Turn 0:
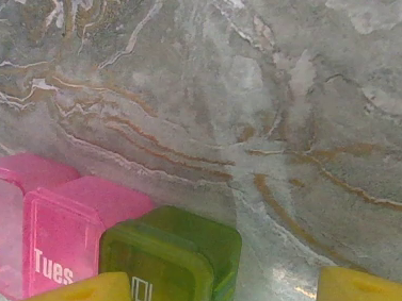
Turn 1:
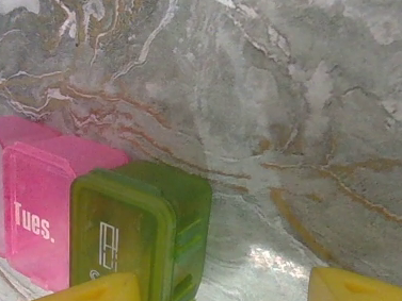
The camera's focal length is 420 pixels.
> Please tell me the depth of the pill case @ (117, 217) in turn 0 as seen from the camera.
104 millimeters
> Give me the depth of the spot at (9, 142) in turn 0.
148 millimeters
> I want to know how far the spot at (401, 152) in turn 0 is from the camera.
85 millimeters
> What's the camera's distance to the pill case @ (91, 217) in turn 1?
100 millimeters
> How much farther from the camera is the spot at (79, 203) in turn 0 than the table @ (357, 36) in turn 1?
24 millimeters
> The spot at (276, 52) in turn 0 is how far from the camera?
94 millimeters
